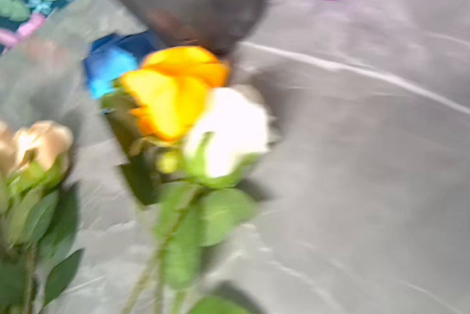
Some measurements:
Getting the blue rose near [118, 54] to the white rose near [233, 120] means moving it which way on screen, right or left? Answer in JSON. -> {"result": "right"}
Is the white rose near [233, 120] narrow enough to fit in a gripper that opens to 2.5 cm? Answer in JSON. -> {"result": false}
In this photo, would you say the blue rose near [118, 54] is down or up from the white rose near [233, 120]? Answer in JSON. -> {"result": "up"}
